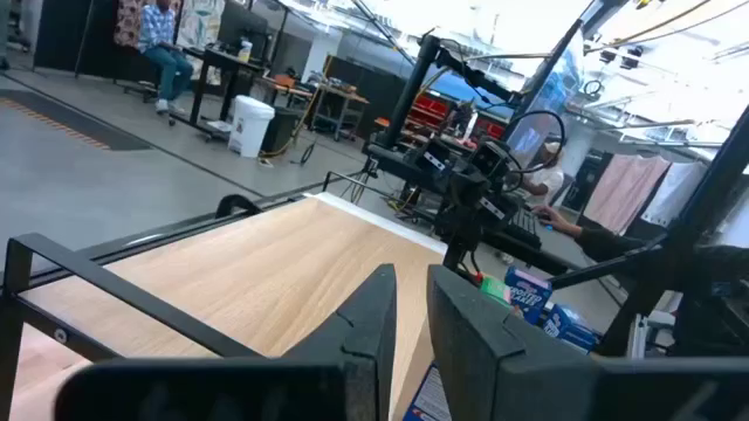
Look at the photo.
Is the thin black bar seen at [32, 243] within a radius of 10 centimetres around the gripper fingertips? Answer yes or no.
No
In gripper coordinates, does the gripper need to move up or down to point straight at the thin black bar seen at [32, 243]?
Down
